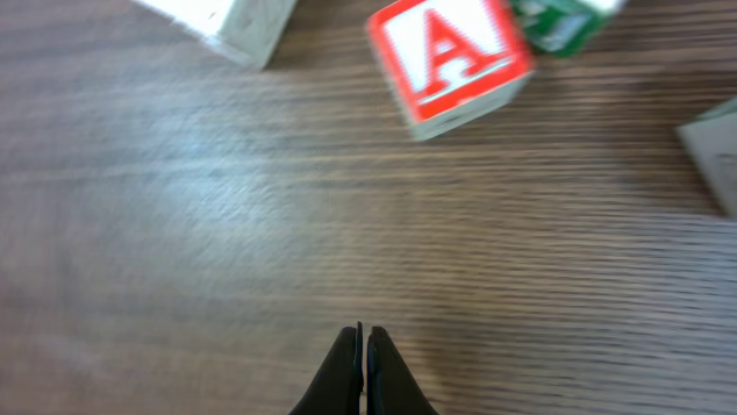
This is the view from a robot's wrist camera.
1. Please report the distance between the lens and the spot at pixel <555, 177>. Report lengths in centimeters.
11.4
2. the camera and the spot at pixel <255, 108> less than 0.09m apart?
No
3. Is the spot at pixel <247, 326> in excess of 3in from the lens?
Yes
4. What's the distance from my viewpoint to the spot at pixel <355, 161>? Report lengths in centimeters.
12.4
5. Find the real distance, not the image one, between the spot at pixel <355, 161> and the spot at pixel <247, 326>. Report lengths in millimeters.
70
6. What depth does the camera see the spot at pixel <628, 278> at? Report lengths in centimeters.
11.2
